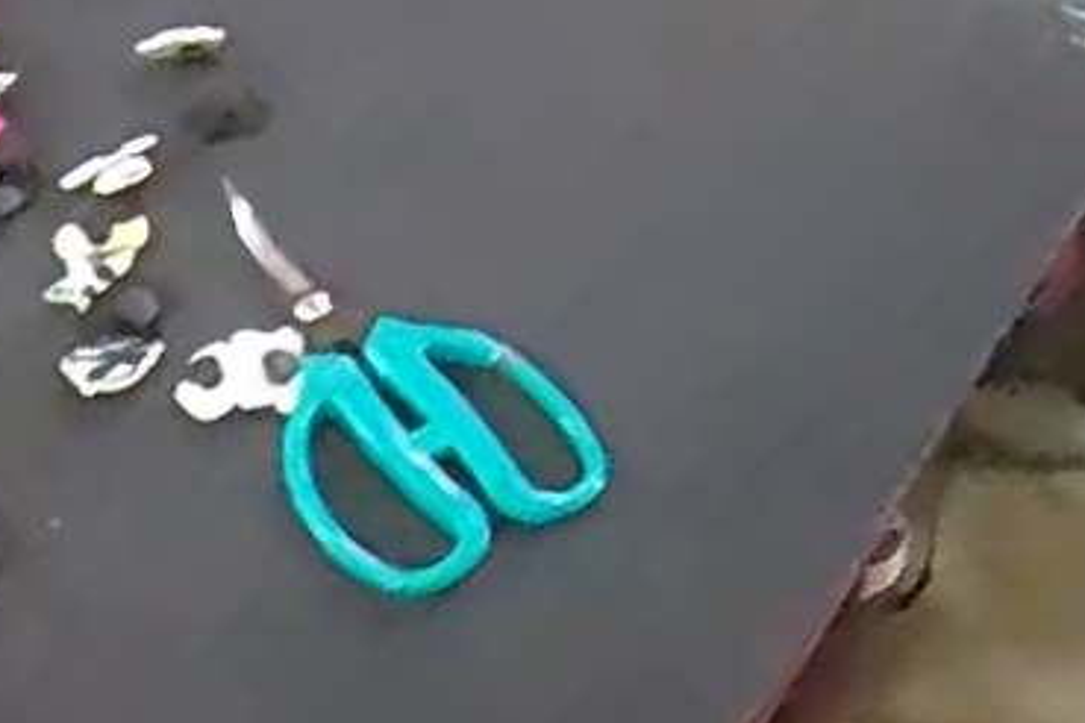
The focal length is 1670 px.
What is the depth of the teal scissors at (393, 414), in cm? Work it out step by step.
Edges: (238, 239), (611, 458)
True span across the line of sight: about 12.7 cm
Span in pixels = sqrt((611 - 238)^2 + (458 - 239)^2) = 433 px
Depth = focal length * true span / span in pixels = 1670 * 12.7 / 433 = 49.0 cm
